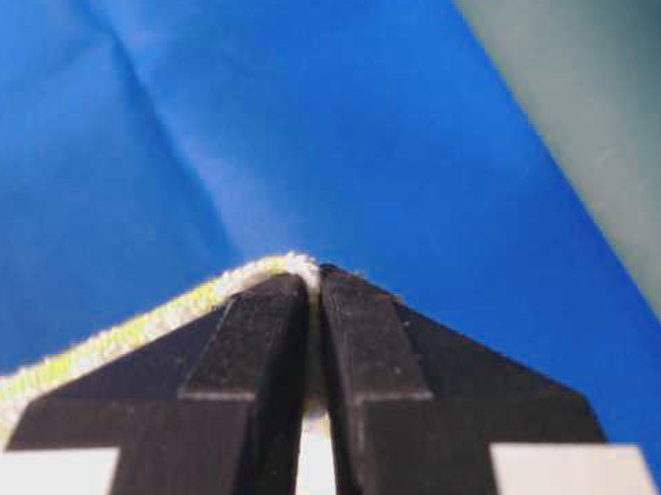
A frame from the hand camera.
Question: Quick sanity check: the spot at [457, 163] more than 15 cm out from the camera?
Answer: yep

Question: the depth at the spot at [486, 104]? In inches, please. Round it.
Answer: ~14 in

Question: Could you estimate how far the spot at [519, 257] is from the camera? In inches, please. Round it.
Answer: ~13 in

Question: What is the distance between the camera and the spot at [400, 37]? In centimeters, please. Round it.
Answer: ~37 cm

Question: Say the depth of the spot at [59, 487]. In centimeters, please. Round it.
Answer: ~8 cm

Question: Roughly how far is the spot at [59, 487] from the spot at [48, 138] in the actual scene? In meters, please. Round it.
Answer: ~0.29 m

